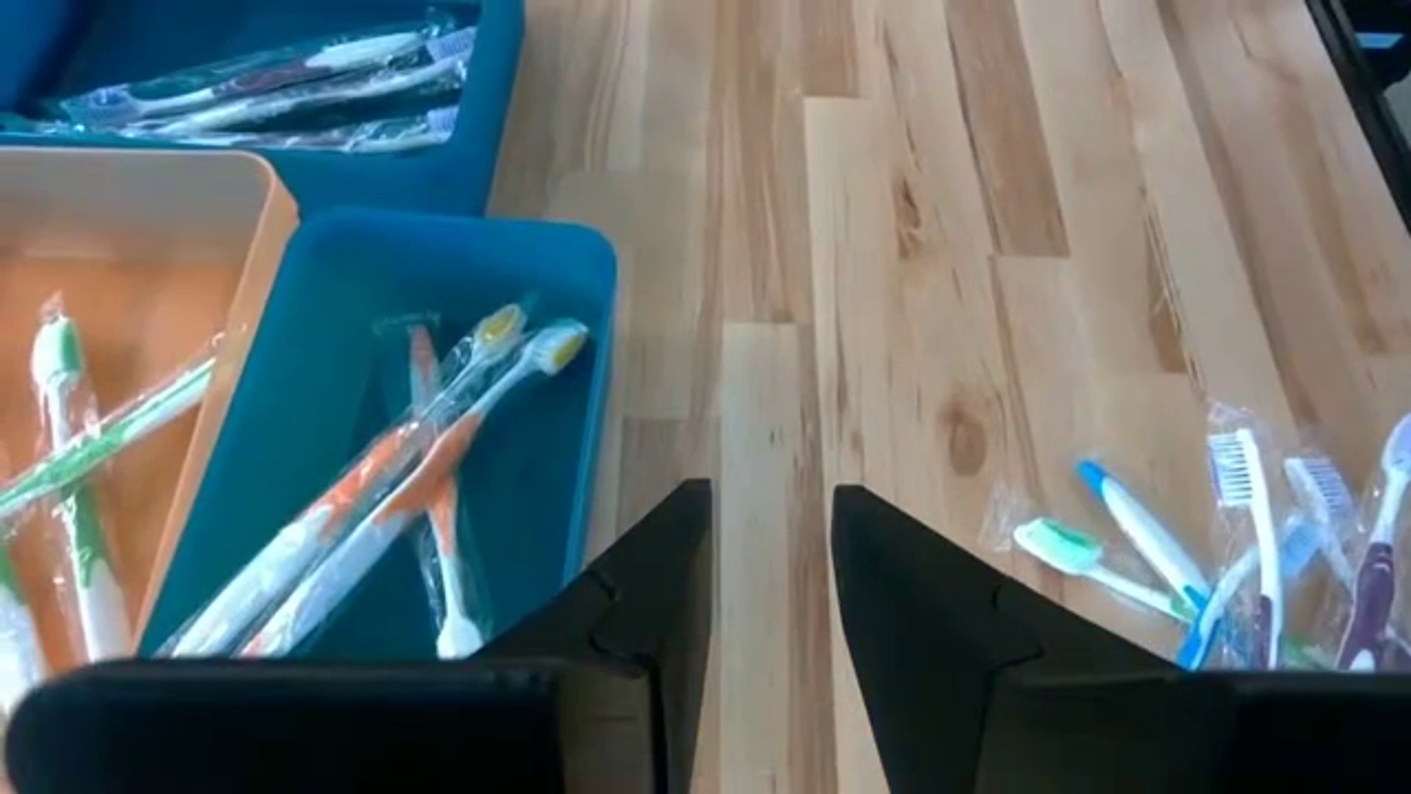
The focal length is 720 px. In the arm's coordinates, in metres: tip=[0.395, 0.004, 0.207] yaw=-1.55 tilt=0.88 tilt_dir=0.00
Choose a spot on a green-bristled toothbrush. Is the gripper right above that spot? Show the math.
Green-bristled toothbrush: pixel (56, 360)
Where the gripper would land: (728, 702)
Error right in the picture ~ -0.287 m
Error up in the picture ~ 0.129 m
Picture right, in the arm's axes = (cos(yaw), sin(yaw)) = (cos(-1.55), sin(-1.55)) = (0.021, -1.000)
Picture up, in the arm's axes = (-sin(yaw), cos(yaw)) = (1.000, 0.021)
Move = error right * picture right + error up * picture up = -0.287 * (0.021, -1.000) + 0.129 * (1.000, 0.021) = (0.123, 0.290) m
New position = tip + move = (0.395, 0.004) + (0.123, 0.290) = (0.518, 0.294) m
Distance to move = sqrt(0.123**2 + 0.290**2) = 0.315 m
Lined up (within 0.02 m)? 0.315 >= 0.02, so no
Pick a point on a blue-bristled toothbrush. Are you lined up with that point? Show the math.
Blue-bristled toothbrush: pixel (1143, 530)
Where the gripper would land: (728, 702)
Error right in the picture ~ 0.170 m
Error up in the picture ~ 0.062 m
Picture right, in the arm's axes = (cos(yaw), sin(yaw)) = (cos(-1.55), sin(-1.55)) = (0.021, -1.000)
Picture up, in the arm's axes = (-sin(yaw), cos(yaw)) = (1.000, 0.021)
Move = error right * picture right + error up * picture up = 0.170 * (0.021, -1.000) + 0.062 * (1.000, 0.021) = (0.066, -0.169) m
New position = tip + move = (0.395, 0.004) + (0.066, -0.169) = (0.461, -0.165) m
Distance to move = sqrt(0.066**2 + (-0.169)**2) = 0.181 m
Lined up (within 0.02 m)? 0.181 >= 0.02, so no
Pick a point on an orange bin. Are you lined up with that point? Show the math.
Orange bin: pixel (144, 232)
Where the gripper would land: (728, 702)
Error right in the picture ~ -0.264 m
Error up in the picture ~ 0.189 m
Picture right, in the arm's axes = (cos(yaw), sin(yaw)) = (cos(-1.55), sin(-1.55)) = (0.021, -1.000)
Picture up, in the arm's axes = (-sin(yaw), cos(yaw)) = (1.000, 0.021)
Move = error right * picture right + error up * picture up = -0.264 * (0.021, -1.000) + 0.189 * (1.000, 0.021) = (0.183, 0.268) m
New position = tip + move = (0.395, 0.004) + (0.183, 0.268) = (0.578, 0.272) m
Distance to move = sqrt(0.183**2 + 0.268**2) = 0.325 m
Lined up (within 0.02 m)? 0.325 >= 0.02, so no
